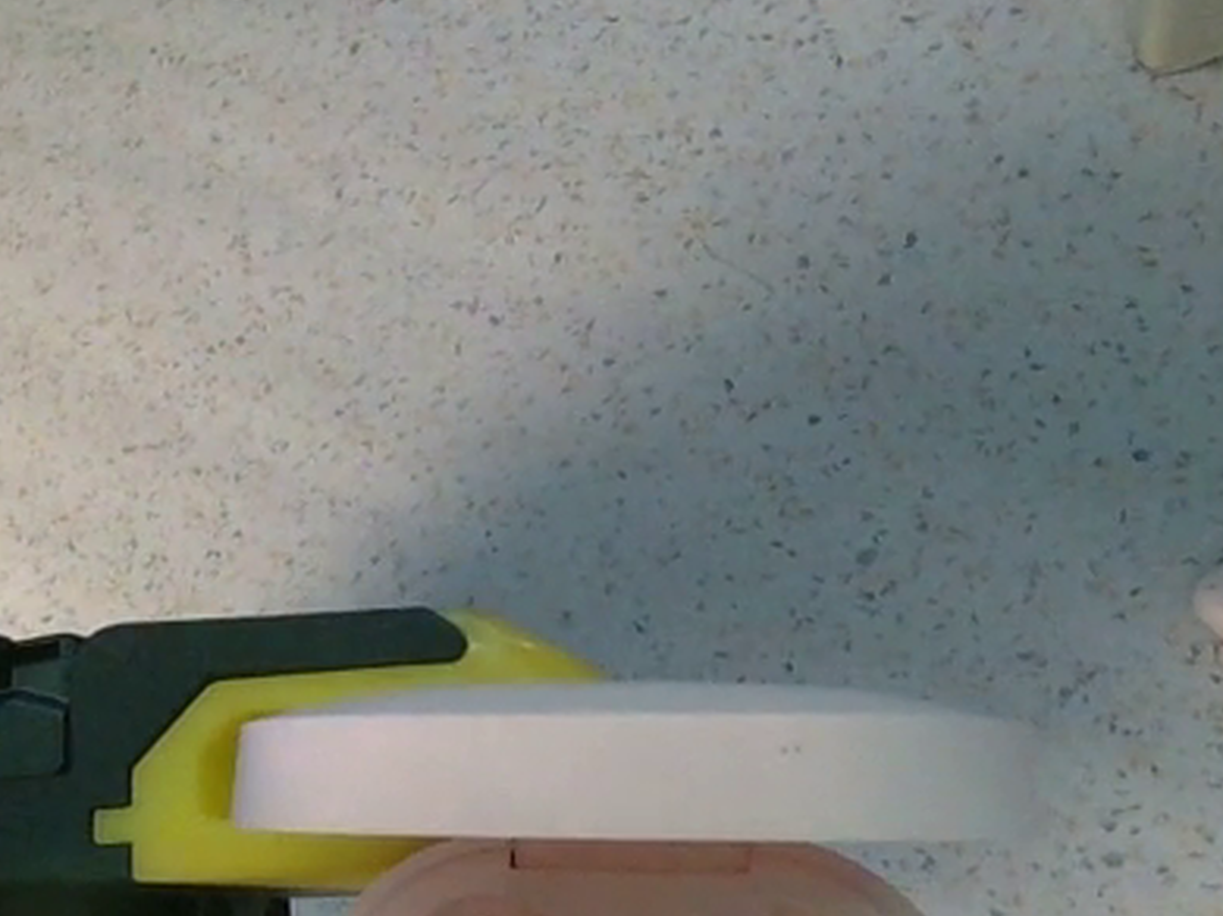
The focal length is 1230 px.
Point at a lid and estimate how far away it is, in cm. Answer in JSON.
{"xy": [471, 760], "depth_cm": 7.8}
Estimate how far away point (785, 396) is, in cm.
31.5
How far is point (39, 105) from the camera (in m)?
0.495
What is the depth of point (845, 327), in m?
0.313
